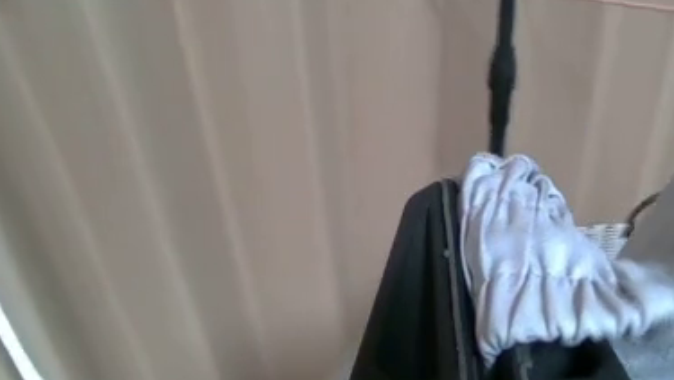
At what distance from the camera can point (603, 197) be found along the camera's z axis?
117.2 centimetres

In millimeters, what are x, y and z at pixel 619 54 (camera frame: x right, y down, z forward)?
(503, -244, 1004)

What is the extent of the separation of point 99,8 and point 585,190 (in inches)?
36.32

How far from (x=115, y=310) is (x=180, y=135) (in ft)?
0.833

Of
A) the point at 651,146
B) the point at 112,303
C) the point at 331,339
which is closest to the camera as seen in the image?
the point at 112,303

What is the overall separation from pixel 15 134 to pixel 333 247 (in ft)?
1.376

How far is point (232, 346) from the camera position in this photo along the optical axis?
89.6cm

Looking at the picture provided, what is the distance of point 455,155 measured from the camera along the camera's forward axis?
0.970 meters

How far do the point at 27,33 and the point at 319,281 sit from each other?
47.8 centimetres

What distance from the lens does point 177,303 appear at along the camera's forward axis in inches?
31.37

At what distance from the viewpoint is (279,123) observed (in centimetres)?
76.1

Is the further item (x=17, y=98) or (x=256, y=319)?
(x=256, y=319)

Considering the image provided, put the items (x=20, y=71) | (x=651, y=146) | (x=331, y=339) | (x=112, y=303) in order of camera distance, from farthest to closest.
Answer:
(x=651, y=146), (x=331, y=339), (x=112, y=303), (x=20, y=71)

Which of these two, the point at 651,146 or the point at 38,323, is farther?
the point at 651,146

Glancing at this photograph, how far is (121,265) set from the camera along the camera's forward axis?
2.529ft

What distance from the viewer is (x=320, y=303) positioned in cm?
91.6

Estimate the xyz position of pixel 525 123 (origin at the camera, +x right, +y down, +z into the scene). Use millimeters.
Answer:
(330, -119, 1004)

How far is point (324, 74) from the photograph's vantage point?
795 mm

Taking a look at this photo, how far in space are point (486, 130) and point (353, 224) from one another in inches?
10.77

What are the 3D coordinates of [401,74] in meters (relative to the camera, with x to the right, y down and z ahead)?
(0.096, -0.169, 0.865)

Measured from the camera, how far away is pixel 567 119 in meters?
1.033

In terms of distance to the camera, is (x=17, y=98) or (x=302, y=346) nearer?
(x=17, y=98)

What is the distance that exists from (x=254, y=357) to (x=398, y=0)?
0.577 metres
